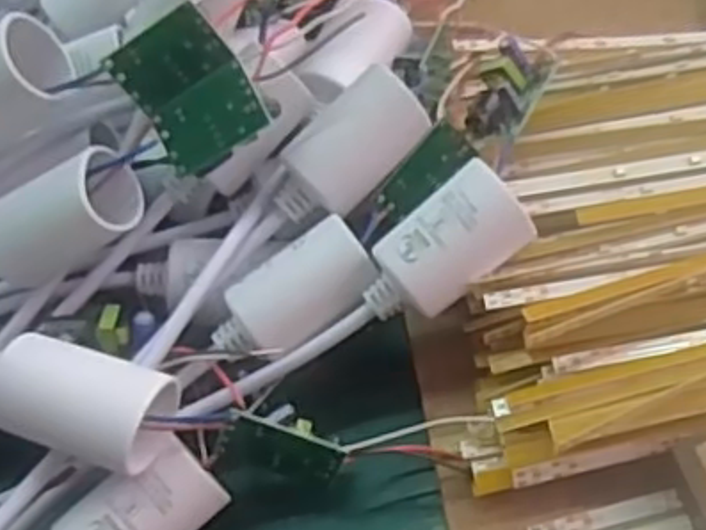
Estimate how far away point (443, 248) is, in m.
0.28
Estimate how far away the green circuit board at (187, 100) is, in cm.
29.1
